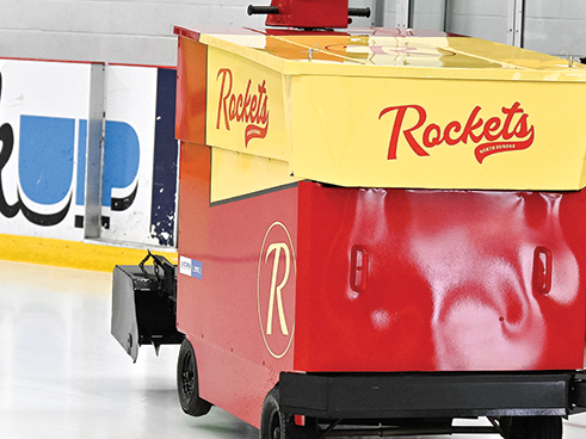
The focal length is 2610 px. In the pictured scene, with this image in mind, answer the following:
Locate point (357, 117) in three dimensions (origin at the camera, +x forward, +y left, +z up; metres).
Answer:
(6.99, -0.17, 0.27)

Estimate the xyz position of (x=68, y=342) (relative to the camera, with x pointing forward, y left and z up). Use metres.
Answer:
(11.70, 1.00, -0.55)

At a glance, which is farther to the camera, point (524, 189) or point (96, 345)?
point (96, 345)

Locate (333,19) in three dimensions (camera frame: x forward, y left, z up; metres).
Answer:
(8.89, -0.14, 0.68)

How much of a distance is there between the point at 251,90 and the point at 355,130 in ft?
2.59

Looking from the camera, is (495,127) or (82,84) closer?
(495,127)

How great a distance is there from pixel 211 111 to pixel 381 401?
1.63m

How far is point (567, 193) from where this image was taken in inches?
292

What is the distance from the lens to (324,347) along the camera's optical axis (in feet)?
23.3

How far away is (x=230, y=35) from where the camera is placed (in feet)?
26.8

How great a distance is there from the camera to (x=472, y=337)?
732 centimetres

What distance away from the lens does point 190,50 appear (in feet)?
28.4

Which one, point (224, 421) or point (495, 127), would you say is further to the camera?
point (224, 421)

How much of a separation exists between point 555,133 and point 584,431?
2101mm

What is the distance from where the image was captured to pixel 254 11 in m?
8.86

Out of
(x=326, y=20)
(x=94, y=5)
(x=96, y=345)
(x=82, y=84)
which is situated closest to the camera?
(x=326, y=20)

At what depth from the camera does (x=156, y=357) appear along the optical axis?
1132cm

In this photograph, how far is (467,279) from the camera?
24.0 ft

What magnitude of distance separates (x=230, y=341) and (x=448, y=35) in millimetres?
1279

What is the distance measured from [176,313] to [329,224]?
2.23 m

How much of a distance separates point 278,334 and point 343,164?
61cm

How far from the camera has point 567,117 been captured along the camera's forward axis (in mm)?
7241

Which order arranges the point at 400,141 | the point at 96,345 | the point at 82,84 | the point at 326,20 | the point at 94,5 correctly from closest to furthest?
the point at 400,141 < the point at 326,20 < the point at 96,345 < the point at 82,84 < the point at 94,5
